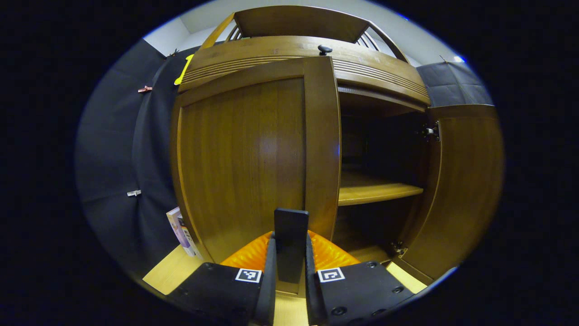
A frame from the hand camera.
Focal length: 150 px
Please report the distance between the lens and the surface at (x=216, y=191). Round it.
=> 0.19 metres
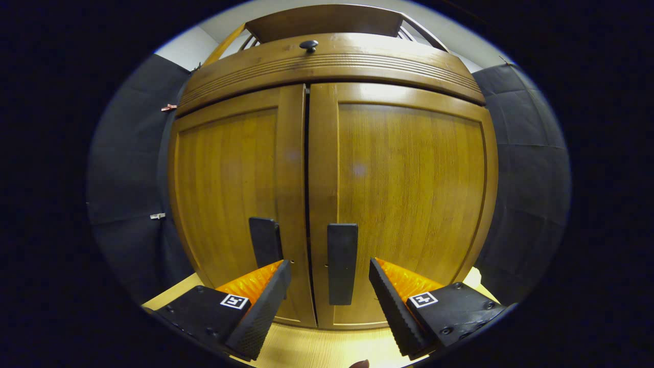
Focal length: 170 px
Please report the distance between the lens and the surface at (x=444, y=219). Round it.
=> 0.17 metres
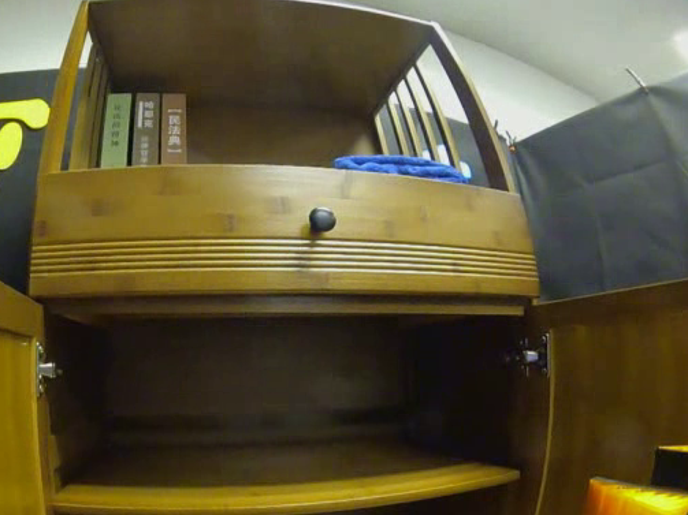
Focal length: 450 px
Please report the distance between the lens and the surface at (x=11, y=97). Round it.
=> 0.82 metres
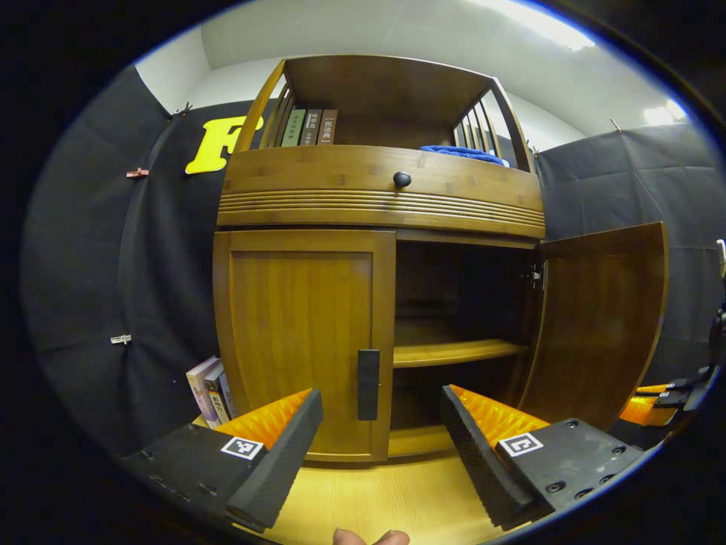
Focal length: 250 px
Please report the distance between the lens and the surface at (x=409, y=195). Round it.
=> 0.35 metres
